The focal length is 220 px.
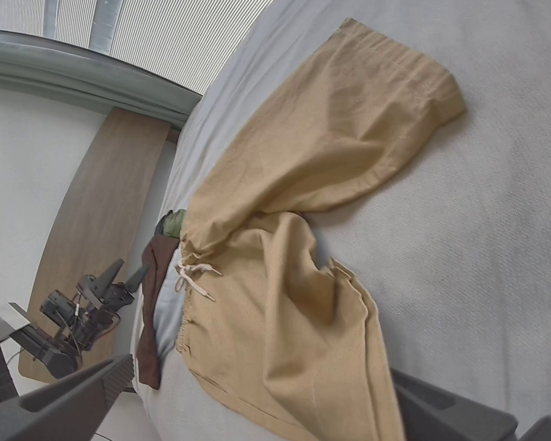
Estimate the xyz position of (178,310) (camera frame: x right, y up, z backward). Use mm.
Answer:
(-199, -185, -414)

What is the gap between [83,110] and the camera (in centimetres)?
102.5

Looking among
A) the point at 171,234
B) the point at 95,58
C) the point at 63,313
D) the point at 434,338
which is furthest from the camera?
the point at 95,58

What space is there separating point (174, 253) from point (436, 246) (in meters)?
0.48

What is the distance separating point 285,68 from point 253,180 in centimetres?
23.9

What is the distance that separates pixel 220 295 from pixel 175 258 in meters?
0.21

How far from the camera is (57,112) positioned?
911mm

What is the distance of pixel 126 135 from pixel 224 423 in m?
1.40

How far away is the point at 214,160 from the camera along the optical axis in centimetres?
52.4

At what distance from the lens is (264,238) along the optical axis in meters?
0.21

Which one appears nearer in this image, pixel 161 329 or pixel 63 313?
pixel 63 313

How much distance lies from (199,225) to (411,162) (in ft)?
1.00

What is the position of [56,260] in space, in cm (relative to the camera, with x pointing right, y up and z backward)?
(-91.6, -14.9, -66.6)

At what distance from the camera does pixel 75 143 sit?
93.8 cm

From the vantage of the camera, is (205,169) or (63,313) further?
(205,169)

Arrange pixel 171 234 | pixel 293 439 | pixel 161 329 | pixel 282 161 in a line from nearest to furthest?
pixel 293 439 < pixel 282 161 < pixel 161 329 < pixel 171 234

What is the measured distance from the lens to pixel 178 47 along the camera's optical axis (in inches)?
37.92

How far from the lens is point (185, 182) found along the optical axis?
0.71 meters

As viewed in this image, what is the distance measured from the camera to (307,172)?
0.644 ft

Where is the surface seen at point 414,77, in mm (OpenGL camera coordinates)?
(105, 106, -142)

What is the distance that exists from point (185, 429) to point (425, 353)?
1.256 ft

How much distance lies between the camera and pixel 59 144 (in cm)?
87.1

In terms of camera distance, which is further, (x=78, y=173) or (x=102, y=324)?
(x=78, y=173)
